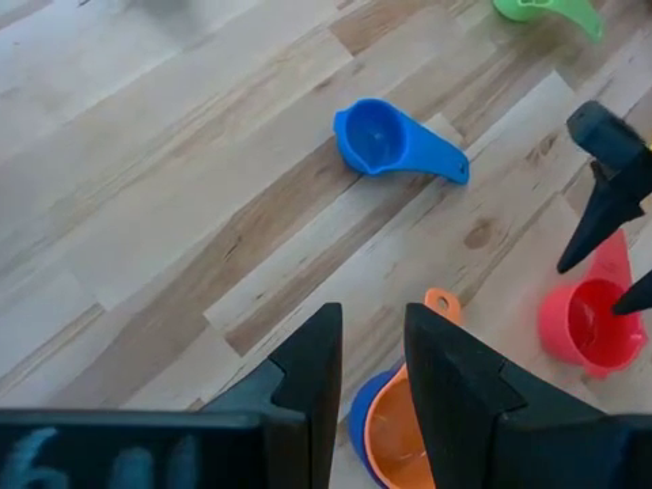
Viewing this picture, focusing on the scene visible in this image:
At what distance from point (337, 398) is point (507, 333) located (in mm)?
332

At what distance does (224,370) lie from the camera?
1.079 feet

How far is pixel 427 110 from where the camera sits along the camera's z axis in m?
0.41

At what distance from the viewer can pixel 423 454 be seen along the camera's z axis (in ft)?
1.10

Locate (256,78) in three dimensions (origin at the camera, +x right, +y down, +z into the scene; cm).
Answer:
(-6.0, -14.3, 38.1)

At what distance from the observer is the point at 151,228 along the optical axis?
1.110ft

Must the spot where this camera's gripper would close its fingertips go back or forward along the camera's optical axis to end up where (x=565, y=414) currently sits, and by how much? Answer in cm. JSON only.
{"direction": "back", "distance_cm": 5.2}

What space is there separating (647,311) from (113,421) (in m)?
0.51

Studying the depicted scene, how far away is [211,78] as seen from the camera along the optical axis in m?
0.37

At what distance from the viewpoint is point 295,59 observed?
15.46 inches

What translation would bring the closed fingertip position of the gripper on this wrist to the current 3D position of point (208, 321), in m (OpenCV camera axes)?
(-0.102, 0.038, 0.224)

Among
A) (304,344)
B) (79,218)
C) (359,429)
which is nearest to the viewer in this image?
(304,344)

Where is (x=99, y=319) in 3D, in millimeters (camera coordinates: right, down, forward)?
(-162, 54, 318)

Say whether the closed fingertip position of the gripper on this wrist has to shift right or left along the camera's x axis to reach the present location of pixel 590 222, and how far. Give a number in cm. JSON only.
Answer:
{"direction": "right", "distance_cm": 16.4}

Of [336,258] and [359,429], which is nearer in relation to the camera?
[359,429]

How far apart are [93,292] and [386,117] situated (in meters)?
0.27

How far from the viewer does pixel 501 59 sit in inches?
17.44

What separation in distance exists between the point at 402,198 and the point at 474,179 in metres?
0.08

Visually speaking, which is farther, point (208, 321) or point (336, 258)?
point (336, 258)

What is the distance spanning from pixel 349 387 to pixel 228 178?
0.633ft

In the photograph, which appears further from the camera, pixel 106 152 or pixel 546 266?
pixel 546 266

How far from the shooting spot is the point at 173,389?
319 mm

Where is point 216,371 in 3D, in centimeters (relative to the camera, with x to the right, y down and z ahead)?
(-8.1, 9.4, 32.7)

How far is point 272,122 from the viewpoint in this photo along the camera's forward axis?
0.38 meters

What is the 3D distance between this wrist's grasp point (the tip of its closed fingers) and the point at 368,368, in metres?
0.26

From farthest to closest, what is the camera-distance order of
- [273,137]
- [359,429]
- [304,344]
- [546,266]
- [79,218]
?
1. [546,266]
2. [273,137]
3. [79,218]
4. [359,429]
5. [304,344]

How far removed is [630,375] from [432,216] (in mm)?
243
